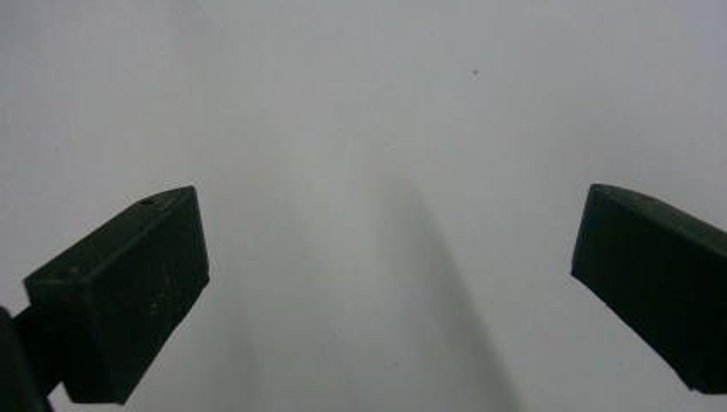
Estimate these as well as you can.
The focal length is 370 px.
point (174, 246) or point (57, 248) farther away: point (57, 248)
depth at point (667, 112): 18 cm
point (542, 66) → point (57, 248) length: 26 cm
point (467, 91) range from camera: 19 cm
